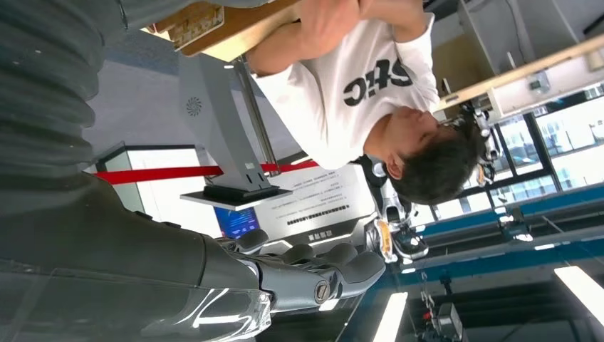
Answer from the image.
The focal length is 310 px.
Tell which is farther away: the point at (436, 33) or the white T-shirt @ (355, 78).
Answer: I'd go with the point at (436, 33).
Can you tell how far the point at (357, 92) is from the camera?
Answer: Looks like 81 cm.
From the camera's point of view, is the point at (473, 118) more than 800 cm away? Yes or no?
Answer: No
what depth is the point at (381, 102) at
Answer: Roughly 83 cm.
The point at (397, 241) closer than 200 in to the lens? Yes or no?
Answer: Yes
